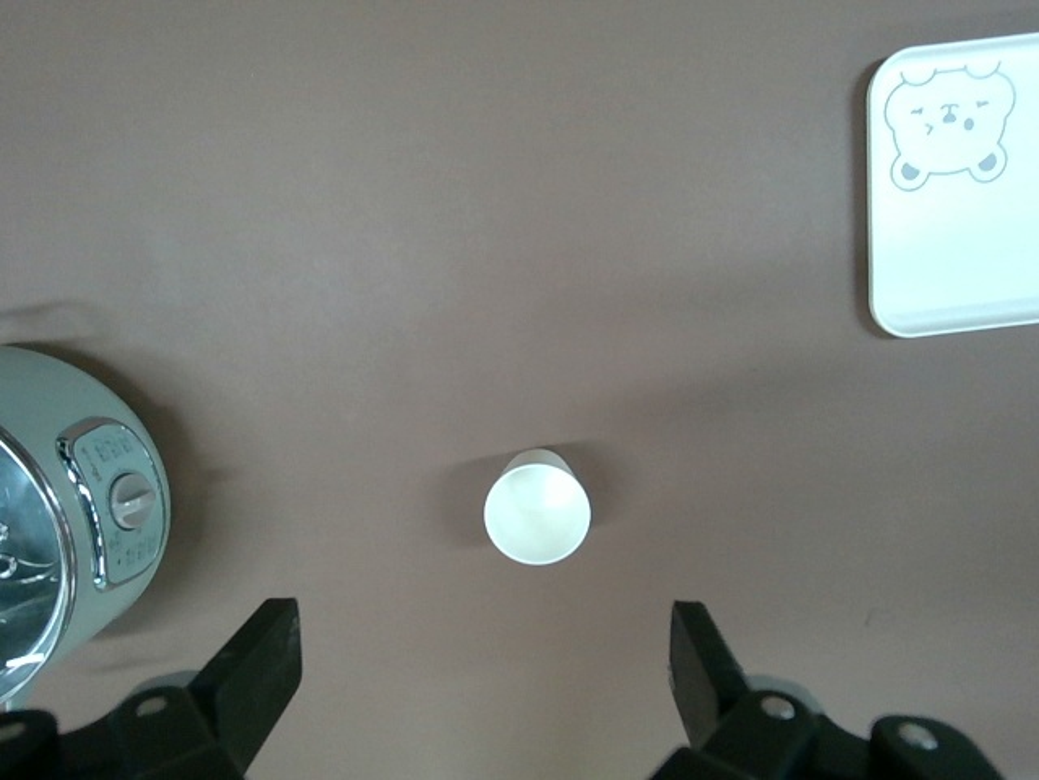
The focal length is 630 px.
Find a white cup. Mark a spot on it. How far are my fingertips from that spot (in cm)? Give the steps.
Where the fingertips would meet: pixel (485, 635), depth ≈ 16.4 cm
White cup: pixel (536, 511), depth ≈ 46.2 cm
Ahead = object depth − fingertip depth = 46.2 − 16.4 = 29.8 cm
Right of the fingertips ≈ 1.9 cm
Down from the fingertips ≈ 2.1 cm
Straight-line distance = √(ahead² + right² + down²) = √(29.8² + 1.9² + 2.1²) = 29.9 cm
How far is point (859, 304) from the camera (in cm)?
51.9
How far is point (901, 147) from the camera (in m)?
0.495
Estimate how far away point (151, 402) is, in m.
0.522
